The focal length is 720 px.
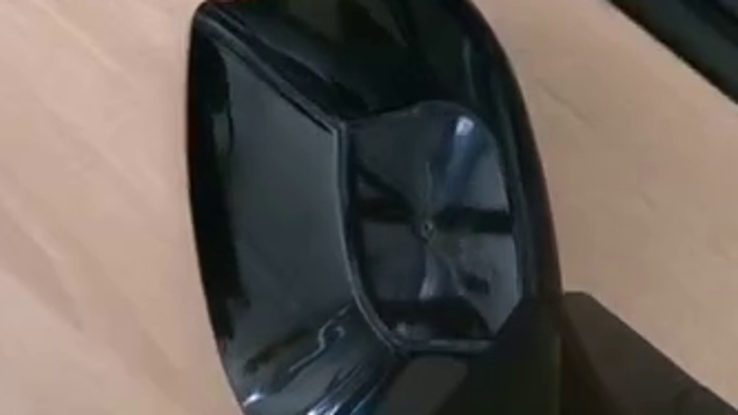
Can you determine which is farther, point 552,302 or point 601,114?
point 601,114

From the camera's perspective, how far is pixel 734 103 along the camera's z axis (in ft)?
0.44

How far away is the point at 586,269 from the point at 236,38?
0.08 m

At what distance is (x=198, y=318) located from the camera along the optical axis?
6.43 inches

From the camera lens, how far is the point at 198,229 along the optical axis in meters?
0.15

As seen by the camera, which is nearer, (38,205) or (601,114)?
(601,114)

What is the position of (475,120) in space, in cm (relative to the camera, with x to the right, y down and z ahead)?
(1.9, -1.5, 12.6)

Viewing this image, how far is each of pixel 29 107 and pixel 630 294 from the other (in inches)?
5.16

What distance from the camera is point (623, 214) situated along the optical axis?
0.14 metres

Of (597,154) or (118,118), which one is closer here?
(597,154)

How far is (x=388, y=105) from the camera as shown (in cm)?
13.2

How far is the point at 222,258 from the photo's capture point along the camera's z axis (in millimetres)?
150

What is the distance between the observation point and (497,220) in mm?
126

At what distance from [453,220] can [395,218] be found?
0.01 m

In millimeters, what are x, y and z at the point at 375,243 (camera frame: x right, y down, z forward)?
(2, 6, 134)

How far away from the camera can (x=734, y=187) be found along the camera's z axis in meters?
0.13

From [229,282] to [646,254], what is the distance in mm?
84

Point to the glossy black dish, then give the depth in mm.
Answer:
(364, 231), 135 mm
